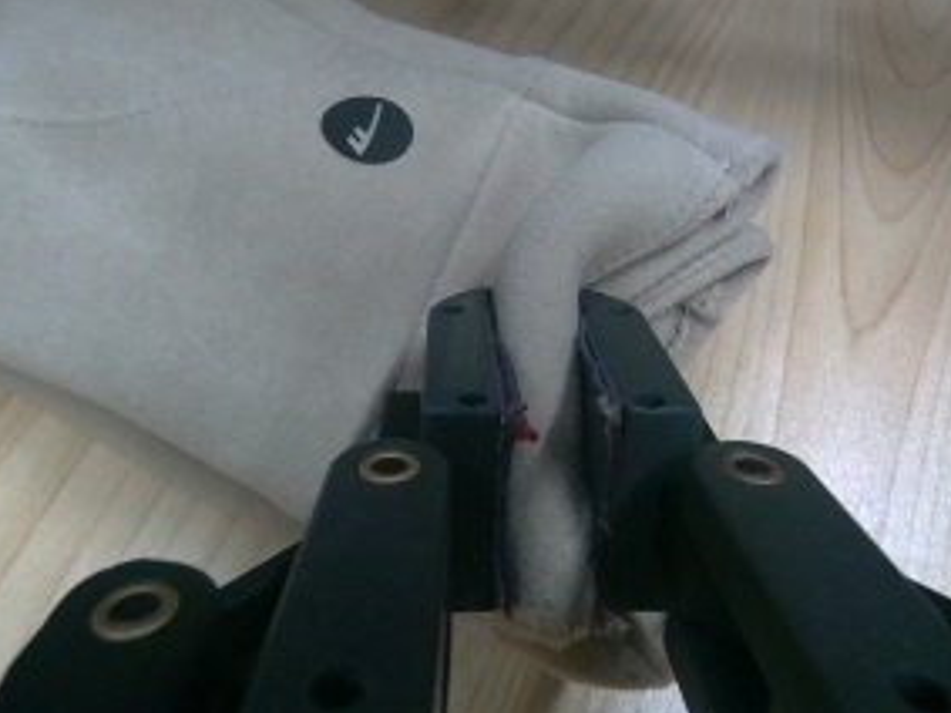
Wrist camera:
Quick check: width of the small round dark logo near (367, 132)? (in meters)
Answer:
0.017 m
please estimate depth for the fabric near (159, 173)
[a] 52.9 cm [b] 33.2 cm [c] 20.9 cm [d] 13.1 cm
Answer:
d
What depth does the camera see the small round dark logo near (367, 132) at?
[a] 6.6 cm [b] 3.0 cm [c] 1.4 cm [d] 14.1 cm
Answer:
d
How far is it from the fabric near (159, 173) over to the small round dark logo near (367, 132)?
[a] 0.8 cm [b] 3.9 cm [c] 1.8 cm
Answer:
b
